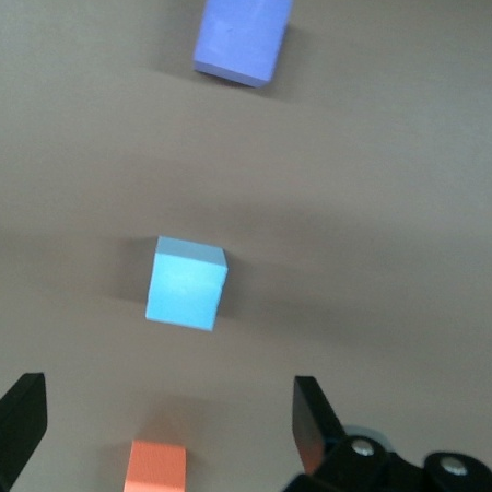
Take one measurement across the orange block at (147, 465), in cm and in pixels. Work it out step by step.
True size ≈ 6.3 cm
Endpoints: (127, 465), (186, 465)
Apparent size = 186 - 127 = 59 px
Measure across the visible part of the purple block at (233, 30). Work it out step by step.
True size ≈ 6.1 cm
Endpoints: (202, 21), (281, 44)
Apparent size = √((281 - 202)² + (44 - 21)²) = 82 px
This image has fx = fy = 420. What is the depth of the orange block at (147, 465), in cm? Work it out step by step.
Distance from the camera = focal length · true size / apparent size = 420 · 6.3 / 59 = 44.8 cm
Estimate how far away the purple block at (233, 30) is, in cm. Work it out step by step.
Distance from the camera = focal length · true size / apparent size = 420 · 6.1 / 82 = 31.2 cm
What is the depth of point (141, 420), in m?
0.46
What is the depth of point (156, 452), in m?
0.46
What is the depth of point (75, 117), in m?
0.38
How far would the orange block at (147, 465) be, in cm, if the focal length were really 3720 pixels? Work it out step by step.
Distance from the camera = focal length · true size / apparent size = 3720 · 6.3 / 59 = 397.2 cm
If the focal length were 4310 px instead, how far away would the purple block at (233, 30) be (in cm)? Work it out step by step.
Distance from the camera = focal length · true size / apparent size = 4310 · 6.1 / 82 = 320.6 cm
